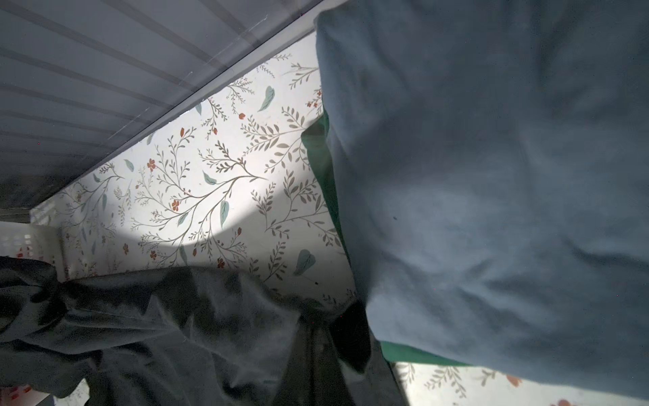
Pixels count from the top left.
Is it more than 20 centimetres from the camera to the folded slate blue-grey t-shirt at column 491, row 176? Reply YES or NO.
NO
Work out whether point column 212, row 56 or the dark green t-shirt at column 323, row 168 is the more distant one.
Point column 212, row 56
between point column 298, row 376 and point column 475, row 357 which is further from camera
Point column 475, row 357
